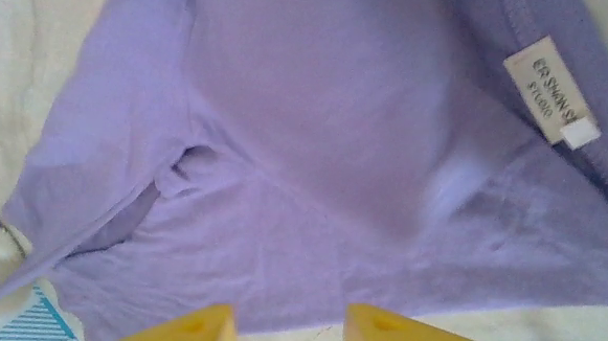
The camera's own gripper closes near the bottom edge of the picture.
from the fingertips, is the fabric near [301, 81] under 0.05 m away No.
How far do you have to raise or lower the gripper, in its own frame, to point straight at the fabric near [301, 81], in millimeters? Up 26 mm.
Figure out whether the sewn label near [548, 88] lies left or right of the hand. Right.
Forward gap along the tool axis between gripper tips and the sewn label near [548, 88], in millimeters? Around 86 mm.
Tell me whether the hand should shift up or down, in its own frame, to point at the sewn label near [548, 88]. Up.
